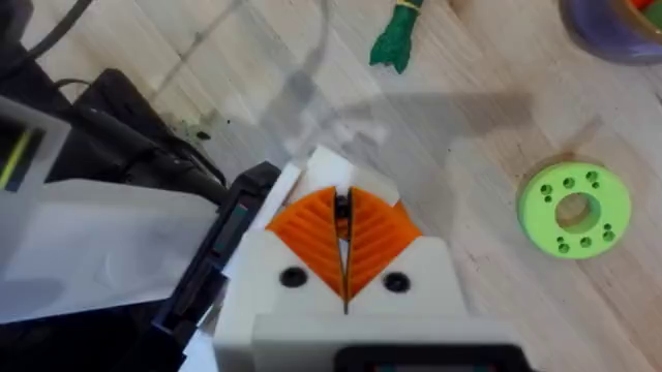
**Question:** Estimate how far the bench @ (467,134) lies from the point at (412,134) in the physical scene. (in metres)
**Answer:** Approx. 0.050 meters.

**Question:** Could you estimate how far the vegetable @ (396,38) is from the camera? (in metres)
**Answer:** Approx. 0.325 meters.

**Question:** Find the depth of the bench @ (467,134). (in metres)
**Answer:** Approx. 0.355 meters.

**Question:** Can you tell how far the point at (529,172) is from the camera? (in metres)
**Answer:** Approx. 0.354 meters.

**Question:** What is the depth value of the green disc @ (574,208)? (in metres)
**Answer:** Approx. 0.352 meters.

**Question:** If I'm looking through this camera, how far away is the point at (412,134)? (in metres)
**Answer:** Approx. 0.362 meters.

